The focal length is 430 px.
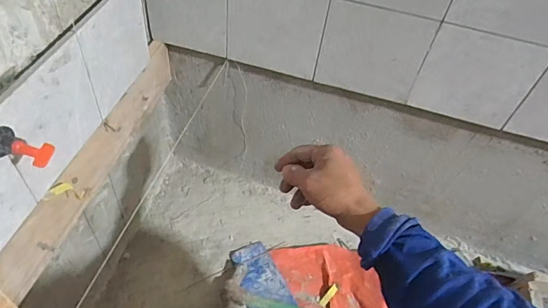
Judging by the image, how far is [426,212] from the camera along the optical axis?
35.42 inches

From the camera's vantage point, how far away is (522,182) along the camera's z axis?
2.542 ft

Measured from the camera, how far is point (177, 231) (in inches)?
36.97

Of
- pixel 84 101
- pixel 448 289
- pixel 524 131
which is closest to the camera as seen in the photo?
pixel 448 289

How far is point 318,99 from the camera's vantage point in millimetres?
770

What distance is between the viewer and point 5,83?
1.424 feet

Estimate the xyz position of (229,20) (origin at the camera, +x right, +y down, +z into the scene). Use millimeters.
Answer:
(-71, -211, 676)

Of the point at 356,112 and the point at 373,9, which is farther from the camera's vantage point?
the point at 356,112

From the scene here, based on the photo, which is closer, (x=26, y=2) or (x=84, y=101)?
(x=26, y=2)

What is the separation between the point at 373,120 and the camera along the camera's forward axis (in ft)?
2.526

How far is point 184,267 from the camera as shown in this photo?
2.910ft

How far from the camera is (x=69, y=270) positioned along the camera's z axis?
0.675m

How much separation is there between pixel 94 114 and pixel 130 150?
0.690ft

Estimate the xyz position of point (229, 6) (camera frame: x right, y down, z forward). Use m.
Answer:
(-0.068, -0.227, 0.658)

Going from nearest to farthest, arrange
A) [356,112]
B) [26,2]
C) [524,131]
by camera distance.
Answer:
[26,2]
[524,131]
[356,112]

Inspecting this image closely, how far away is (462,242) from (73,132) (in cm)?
80.9

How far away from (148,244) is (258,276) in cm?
24.8

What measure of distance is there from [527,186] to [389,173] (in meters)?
0.238

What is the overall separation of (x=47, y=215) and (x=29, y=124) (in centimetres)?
13.8

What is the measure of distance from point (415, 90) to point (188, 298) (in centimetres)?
58.1

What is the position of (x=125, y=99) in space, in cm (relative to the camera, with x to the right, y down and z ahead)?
(-23.4, -8.5, 66.2)

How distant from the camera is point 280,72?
0.734 meters

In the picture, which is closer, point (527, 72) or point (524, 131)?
point (527, 72)
